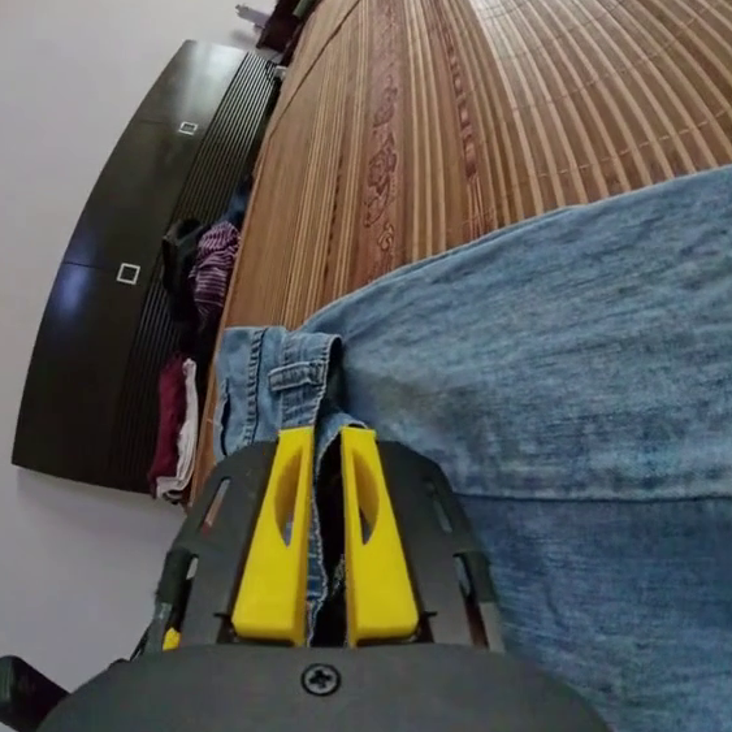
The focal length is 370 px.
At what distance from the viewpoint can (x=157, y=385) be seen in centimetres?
108.7

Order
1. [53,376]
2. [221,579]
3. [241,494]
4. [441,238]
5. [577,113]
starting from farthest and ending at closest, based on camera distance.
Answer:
[53,376]
[441,238]
[577,113]
[241,494]
[221,579]

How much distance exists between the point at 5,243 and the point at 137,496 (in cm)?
107.1

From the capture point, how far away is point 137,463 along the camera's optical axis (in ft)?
3.357

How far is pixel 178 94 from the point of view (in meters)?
1.250

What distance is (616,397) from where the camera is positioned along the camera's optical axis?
101 mm

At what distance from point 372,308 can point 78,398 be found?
118.5cm

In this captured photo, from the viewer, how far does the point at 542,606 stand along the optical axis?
104 millimetres

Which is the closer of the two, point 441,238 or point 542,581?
point 542,581

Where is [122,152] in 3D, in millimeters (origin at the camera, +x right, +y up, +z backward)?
(-925, 866, -1113)

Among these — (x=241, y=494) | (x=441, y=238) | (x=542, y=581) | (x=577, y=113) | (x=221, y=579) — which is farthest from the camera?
(x=441, y=238)

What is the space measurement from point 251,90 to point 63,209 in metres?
1.008

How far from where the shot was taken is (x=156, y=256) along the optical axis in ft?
3.708

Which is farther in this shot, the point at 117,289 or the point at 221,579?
the point at 117,289

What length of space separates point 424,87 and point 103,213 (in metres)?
1.305

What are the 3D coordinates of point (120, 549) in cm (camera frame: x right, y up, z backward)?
(-85.3, -64.2, -100.5)

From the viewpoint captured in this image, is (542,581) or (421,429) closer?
(542,581)

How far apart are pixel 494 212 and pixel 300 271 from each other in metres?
0.286

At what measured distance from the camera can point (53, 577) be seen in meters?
0.849

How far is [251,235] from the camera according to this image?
29.32 inches

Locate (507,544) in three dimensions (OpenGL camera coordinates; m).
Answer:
(0.054, -0.064, -0.122)

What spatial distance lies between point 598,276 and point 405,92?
29.4 cm

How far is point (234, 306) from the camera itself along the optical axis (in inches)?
28.45
